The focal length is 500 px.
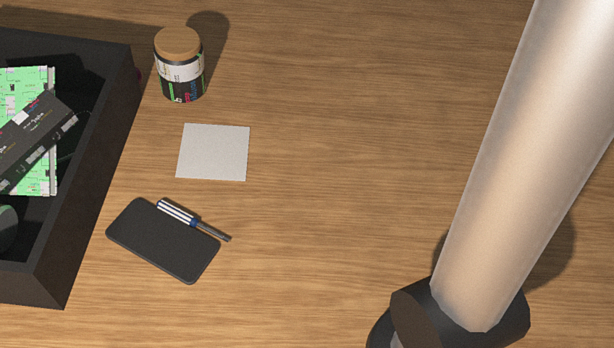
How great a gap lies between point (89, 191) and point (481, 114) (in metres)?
0.687

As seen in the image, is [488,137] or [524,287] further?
[524,287]

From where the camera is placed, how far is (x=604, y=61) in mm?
263

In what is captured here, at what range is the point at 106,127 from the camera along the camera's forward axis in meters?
0.723

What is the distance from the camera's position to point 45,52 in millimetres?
787

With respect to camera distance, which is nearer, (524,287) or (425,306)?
(425,306)

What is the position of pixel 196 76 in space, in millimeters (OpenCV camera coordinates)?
(-184, -162, 834)

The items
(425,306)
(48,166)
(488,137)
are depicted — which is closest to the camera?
(488,137)

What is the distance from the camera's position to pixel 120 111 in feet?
2.532

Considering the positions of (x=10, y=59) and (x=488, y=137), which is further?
(x=10, y=59)

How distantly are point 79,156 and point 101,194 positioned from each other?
10.0 centimetres

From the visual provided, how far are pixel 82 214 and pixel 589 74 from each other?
61.9 centimetres

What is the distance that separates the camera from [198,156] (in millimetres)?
814

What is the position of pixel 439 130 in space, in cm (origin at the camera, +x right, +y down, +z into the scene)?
(23.9, -7.8, 90.3)

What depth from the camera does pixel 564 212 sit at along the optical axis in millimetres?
362

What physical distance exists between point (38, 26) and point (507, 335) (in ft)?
3.088

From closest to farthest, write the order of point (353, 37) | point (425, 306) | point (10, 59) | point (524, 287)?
point (425, 306), point (524, 287), point (10, 59), point (353, 37)

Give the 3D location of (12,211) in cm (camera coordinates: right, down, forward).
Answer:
(-40.0, 5.1, 68.2)

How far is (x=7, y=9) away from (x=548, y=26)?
101.0 centimetres

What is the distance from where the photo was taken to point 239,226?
2.469ft

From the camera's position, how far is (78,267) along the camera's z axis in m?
0.686

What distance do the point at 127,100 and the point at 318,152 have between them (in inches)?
12.58

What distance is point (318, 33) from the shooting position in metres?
1.016
